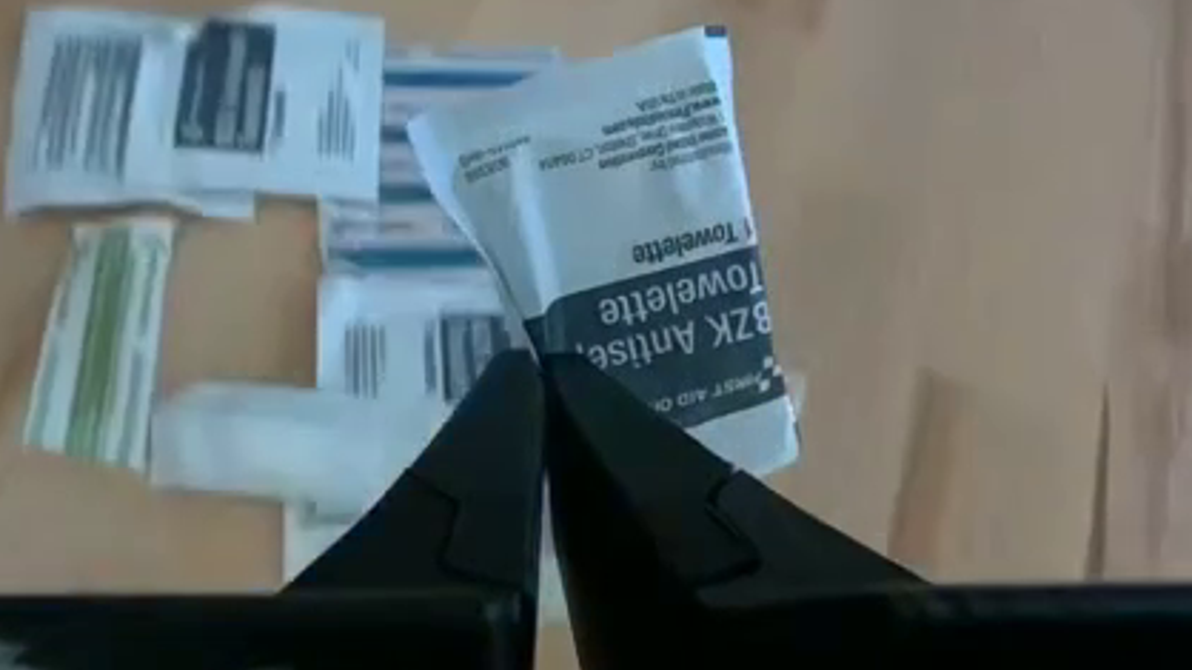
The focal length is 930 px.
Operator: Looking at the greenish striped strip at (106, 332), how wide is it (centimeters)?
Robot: Close to 2.3 centimeters.
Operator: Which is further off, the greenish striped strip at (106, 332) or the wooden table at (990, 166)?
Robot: It's the wooden table.
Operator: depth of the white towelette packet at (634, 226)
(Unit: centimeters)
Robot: Approximately 11.0 centimeters.
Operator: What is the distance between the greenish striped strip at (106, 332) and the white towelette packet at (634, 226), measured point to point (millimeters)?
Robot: Roughly 126 millimeters in a straight line.
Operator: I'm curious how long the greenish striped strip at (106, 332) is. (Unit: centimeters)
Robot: It comes to about 5.0 centimeters.
